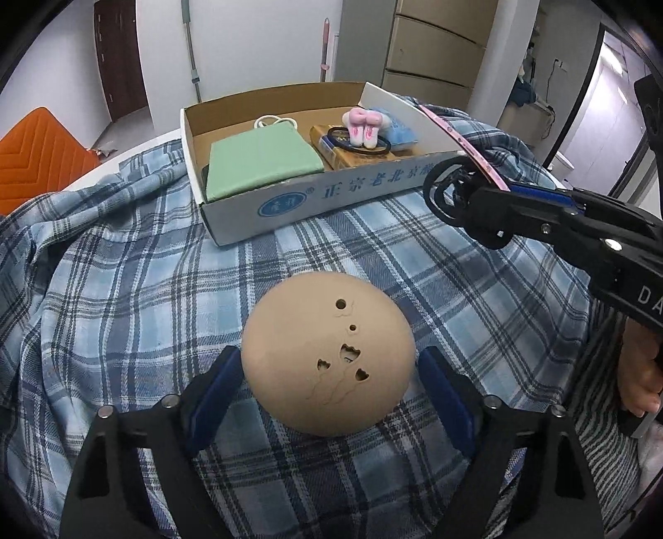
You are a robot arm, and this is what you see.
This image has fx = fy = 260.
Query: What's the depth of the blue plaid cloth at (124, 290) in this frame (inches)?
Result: 5.0 inches
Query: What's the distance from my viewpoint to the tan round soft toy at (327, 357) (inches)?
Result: 4.2 inches
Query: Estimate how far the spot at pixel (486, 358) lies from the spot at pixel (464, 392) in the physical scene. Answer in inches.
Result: 2.9 inches
